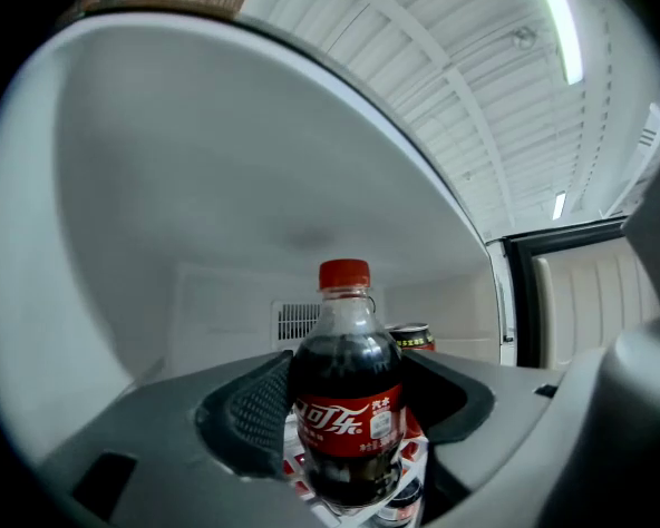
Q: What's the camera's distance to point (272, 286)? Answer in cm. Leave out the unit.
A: 21.1
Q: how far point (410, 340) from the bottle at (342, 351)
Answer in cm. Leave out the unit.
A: 9.6
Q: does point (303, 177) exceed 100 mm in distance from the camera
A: no
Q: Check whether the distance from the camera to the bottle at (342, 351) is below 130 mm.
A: yes
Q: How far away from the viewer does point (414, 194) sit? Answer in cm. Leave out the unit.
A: 7.2
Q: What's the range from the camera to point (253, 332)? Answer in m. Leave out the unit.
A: 0.190
